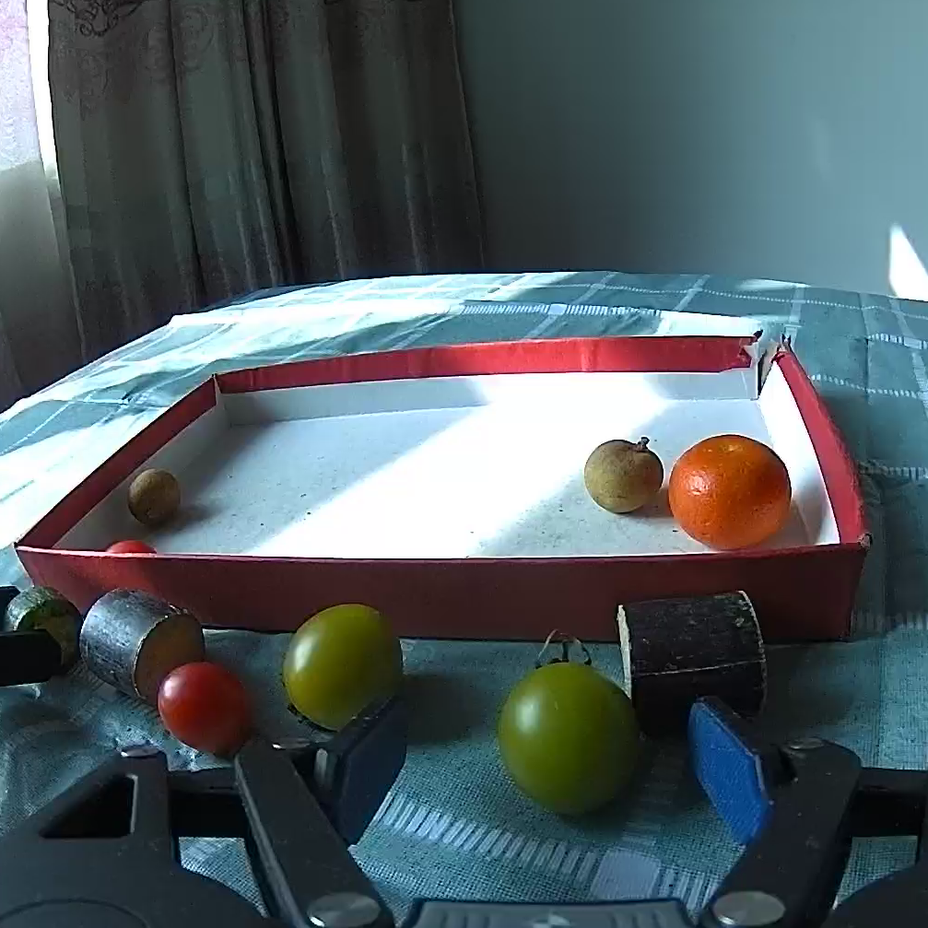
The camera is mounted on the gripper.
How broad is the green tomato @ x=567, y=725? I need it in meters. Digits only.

0.034

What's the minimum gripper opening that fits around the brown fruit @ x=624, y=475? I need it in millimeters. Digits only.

29

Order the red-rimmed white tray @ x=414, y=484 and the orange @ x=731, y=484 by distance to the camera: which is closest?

orange

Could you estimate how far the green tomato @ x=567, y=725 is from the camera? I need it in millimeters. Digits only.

147

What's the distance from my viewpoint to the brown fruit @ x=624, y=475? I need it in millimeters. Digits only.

255

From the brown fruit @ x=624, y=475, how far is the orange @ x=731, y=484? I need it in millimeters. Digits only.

44

